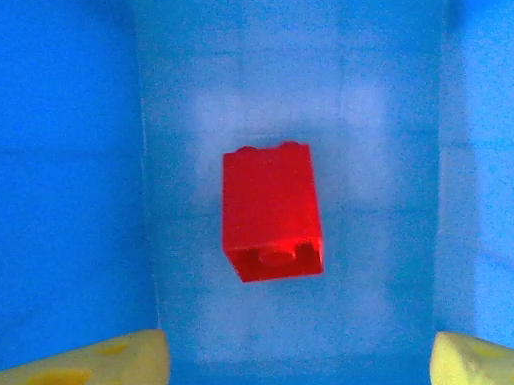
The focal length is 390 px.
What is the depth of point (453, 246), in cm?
15.7
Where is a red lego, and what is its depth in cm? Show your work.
Position in the image: (272, 231)
Edge pixels: (262, 149), (277, 278)
Size in pixels = sqrt((277 - 262)**2 + (278 - 149)**2) = 130 px
True size ~ 4.7 cm
Depth = focal length * true size / size in pixels = 390 * 4.7 / 130 = 14.1 cm
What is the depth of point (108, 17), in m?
0.135
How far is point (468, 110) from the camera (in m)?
0.142
